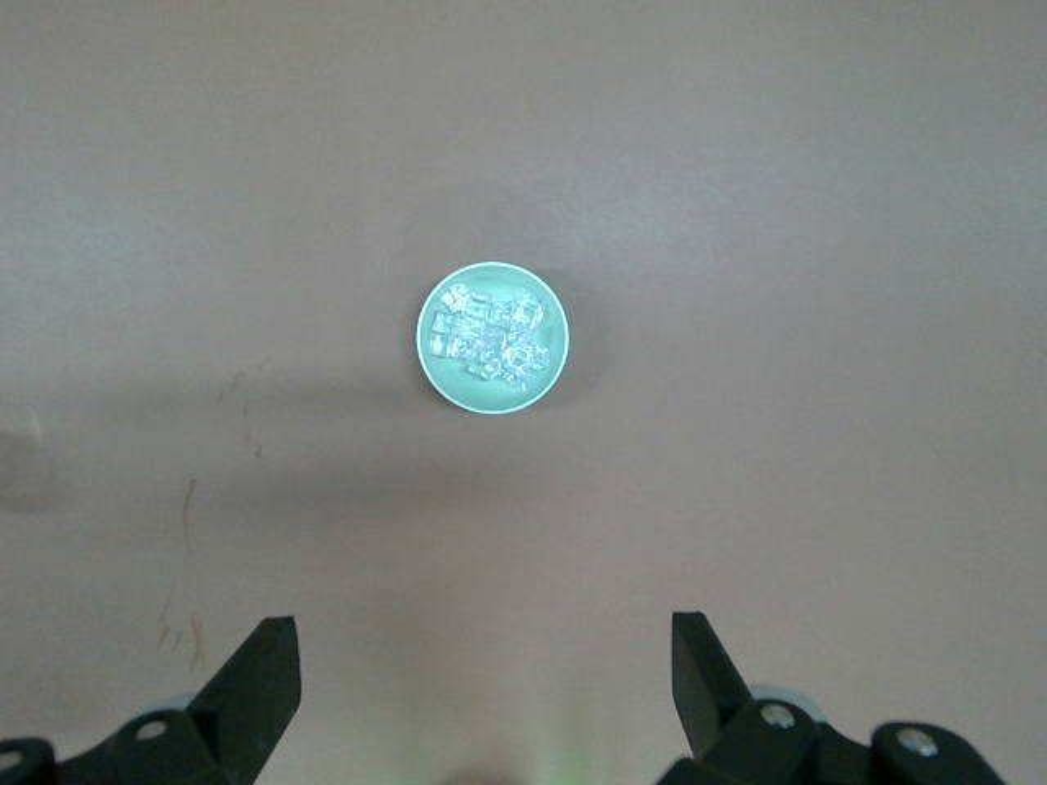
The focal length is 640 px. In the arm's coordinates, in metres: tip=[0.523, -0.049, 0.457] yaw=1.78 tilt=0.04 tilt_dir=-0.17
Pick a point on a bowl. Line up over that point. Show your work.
Bowl: pixel (493, 336)
Spot straight below the gripper: (517, 387)
Offset right in the picture ~ -0.022 m
Offset up in the picture ~ 0.049 m
Picture right, in the arm's axes = (cos(yaw), sin(yaw)) = (cos(1.78), sin(1.78)) = (-0.208, 0.978)
Picture up, in the arm's axes = (-sin(yaw), cos(yaw)) = (-0.978, -0.208)
Move = offset right * picture right + offset up * picture up = -0.022 * (-0.208, 0.978) + 0.049 * (-0.978, -0.208) = (-0.043, -0.032) m
Goal = tip + move = (0.523, -0.049) + (-0.043, -0.032) = (0.480, -0.081) m
Length of the move = sqrt((-0.043)**2 + (-0.032)**2) = 0.054 m
Lined up before the move (within 0.02 m)? 0.054 >= 0.02, so no
